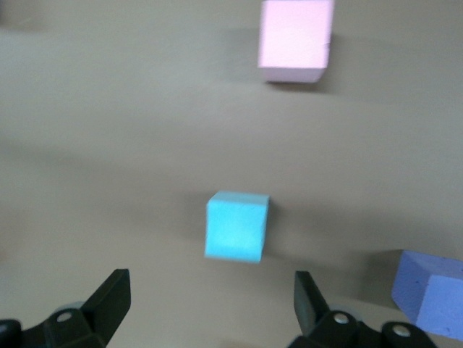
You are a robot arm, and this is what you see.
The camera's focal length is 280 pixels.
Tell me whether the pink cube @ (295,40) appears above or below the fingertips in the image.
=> Above
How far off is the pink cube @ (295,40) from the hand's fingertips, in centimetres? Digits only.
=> 21.7
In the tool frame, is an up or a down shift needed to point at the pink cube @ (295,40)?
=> up
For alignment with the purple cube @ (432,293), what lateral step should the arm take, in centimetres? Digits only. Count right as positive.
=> 20.1
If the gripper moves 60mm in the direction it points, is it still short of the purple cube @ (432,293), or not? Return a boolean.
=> True
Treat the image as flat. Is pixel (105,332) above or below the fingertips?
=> Below
